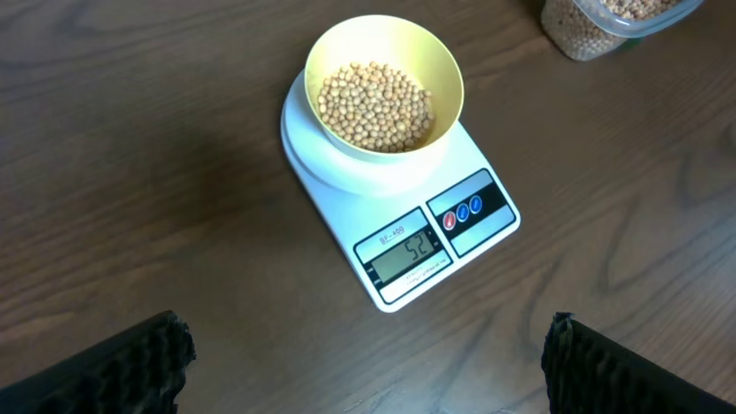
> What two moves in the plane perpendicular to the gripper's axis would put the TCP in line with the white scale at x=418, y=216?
Right: 39 millimeters; down: 73 millimeters.
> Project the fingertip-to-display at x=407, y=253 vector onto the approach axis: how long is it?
Around 187 millimeters.
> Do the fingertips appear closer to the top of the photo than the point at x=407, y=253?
No.
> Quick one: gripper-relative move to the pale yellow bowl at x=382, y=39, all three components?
Right: 9 millimeters; up: 61 millimeters; forward: 262 millimeters.
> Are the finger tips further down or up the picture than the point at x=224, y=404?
Up.
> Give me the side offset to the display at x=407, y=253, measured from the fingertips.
Right: 30 millimeters.
